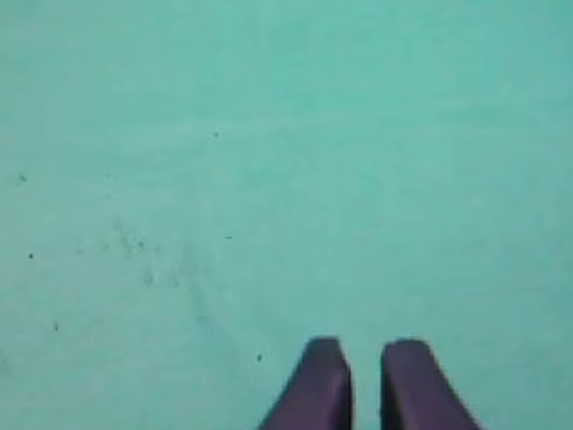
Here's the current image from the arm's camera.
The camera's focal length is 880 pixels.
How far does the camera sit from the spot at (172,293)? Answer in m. 0.339m
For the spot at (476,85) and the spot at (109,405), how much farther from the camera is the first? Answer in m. 0.097m
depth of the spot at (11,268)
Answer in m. 0.365m
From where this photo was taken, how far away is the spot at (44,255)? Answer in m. 0.367m
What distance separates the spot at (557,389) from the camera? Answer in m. 0.277m
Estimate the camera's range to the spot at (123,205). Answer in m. 0.383m
